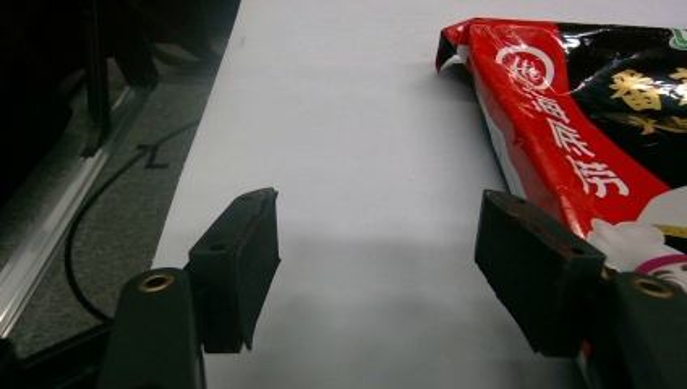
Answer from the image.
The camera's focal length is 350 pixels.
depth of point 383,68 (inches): 8
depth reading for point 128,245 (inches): 32
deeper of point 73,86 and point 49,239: point 73,86
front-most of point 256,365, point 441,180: point 256,365
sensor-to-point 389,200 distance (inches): 6
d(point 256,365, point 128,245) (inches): 34
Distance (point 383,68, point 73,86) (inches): 50
